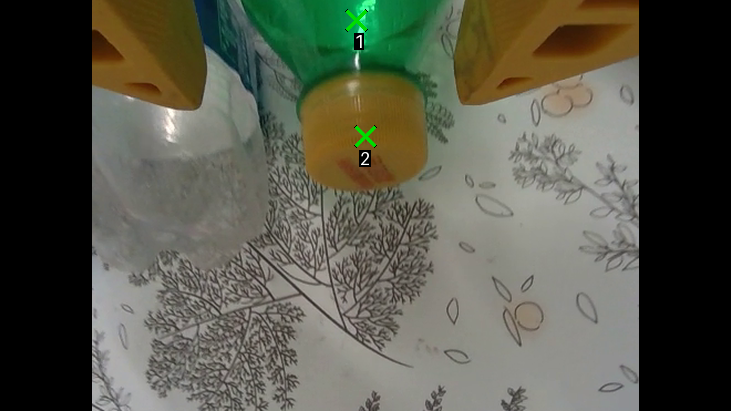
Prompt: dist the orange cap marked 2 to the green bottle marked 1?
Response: 28 mm

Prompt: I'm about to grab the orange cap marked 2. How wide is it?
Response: 28 mm

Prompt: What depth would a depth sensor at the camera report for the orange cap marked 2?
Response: 93 mm

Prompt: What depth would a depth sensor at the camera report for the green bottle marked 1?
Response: 98 mm

